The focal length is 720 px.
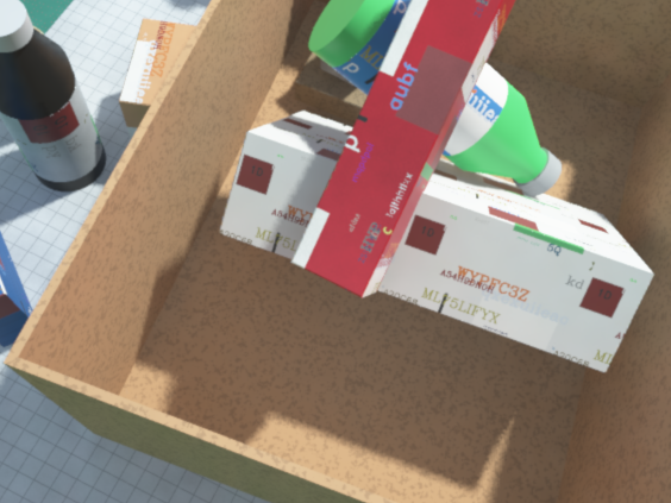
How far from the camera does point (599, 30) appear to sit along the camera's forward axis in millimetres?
546

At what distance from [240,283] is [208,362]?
60 mm

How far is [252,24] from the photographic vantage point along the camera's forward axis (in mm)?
473

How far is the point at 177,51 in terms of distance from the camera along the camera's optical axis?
50.6 centimetres

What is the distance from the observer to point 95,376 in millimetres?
413

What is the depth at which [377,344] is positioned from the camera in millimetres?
498

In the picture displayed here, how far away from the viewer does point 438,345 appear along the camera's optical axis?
1.644 ft

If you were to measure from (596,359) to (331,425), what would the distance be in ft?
0.58

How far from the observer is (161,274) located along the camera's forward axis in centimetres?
46.7

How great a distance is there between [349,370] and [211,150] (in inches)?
6.89

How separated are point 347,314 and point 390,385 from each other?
5.8 centimetres

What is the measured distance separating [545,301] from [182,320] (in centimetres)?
24.4

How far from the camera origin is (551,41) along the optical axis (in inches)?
22.48

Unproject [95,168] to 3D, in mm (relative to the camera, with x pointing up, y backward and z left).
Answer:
(61, -527, 176)

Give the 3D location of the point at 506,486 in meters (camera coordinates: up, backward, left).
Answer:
(-0.153, -0.465, -0.111)

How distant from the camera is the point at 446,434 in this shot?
1.561 ft

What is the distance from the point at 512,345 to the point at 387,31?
0.24 m

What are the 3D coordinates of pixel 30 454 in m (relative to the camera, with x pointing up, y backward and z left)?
(-0.129, -0.453, 0.193)
